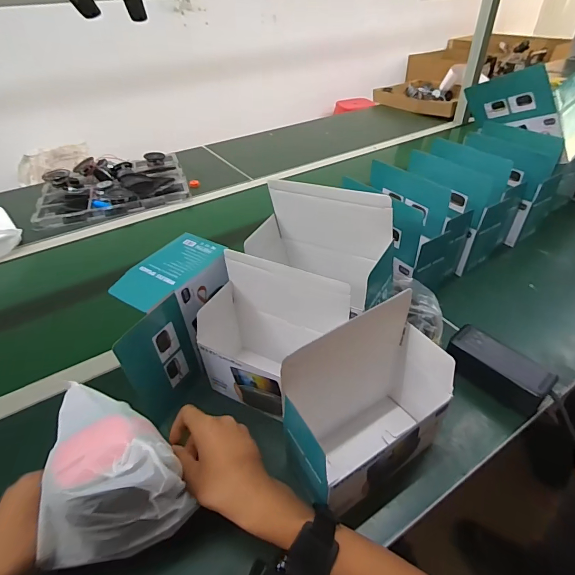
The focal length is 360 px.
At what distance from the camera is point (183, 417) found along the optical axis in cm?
40.6

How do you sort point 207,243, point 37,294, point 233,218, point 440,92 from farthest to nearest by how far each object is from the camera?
point 440,92
point 233,218
point 37,294
point 207,243

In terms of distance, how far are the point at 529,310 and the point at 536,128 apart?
370mm

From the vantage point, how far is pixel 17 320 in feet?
3.10

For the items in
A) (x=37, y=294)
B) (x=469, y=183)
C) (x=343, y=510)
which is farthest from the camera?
(x=37, y=294)

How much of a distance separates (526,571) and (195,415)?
3.457 ft

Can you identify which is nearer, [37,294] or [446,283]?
[446,283]

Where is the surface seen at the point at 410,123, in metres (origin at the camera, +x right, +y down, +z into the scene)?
(0.514, -0.686, 1.528)

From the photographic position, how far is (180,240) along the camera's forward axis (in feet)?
1.72

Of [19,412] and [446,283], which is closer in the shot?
[19,412]

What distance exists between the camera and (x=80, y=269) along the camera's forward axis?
1.01 meters

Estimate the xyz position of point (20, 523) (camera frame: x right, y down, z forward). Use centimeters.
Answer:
(-24.6, 21.7, 33.6)

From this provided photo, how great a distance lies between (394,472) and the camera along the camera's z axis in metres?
0.42

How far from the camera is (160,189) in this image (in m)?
1.05

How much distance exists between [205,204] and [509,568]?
4.232 feet

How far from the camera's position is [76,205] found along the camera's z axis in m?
1.00

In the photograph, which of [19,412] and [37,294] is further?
[37,294]

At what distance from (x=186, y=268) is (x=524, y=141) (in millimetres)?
736

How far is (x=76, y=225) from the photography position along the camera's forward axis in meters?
0.96

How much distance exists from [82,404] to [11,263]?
753mm

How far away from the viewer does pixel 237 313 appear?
0.53m

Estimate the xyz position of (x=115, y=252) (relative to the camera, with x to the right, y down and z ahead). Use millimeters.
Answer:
(-493, -99, 1048)

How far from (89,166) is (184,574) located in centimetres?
116.5
